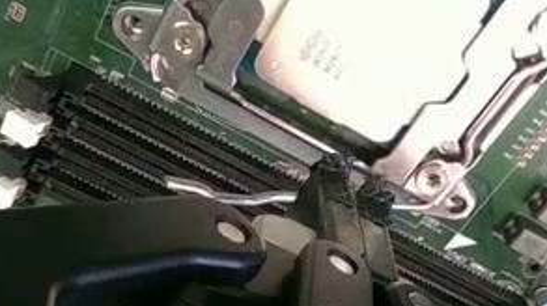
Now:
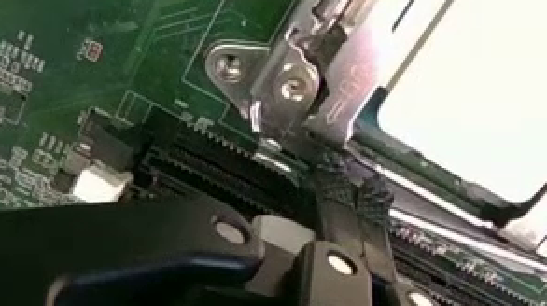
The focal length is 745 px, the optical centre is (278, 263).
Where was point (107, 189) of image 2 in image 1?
[29, 128]
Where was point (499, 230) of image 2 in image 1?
[370, 169]
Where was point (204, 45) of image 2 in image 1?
[110, 7]
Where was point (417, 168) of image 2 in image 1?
[296, 114]
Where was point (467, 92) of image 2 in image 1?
[328, 45]
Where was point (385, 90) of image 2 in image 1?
[260, 43]
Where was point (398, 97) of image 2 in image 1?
[271, 49]
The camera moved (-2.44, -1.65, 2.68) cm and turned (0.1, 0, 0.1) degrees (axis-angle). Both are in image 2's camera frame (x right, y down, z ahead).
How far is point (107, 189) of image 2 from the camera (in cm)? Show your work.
Same point in image 1: (29, 128)
Lens distortion: small
Corrected for the turn = (29, 128) rotated by (-0.1, 0, -0.1) degrees = (29, 130)
Shift in x = 29 - 107 = -78 px
Pixels from centre = 29 - 278 = -249 px
Depth = (focal length · move right - pixels from centre · move ahead) / shift = (745 · (-2.44) - (-249) · 2.68) / (-78) = (-1817.8 - (-667.32)) / (-78) = -1150.48 / (-78) = 14.7 cm
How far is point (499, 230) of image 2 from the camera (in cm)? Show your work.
Same point in image 1: (370, 169)
Lens distortion: small
Corrected for the turn = (370, 169) rotated by (-0.1, 0, -0.1) degrees = (370, 170)
Shift in x = 370 - 499 = -129 px
Pixels from centre = 370 - 278 = 92 px
Depth = (focal length · move right - pixels from centre · move ahead) / shift = (745 · (-2.44) - 92 · 2.68) / (-129) = (-1817.8 - 246.56) / (-129) = -2064.36 / (-129) = 16.0 cm
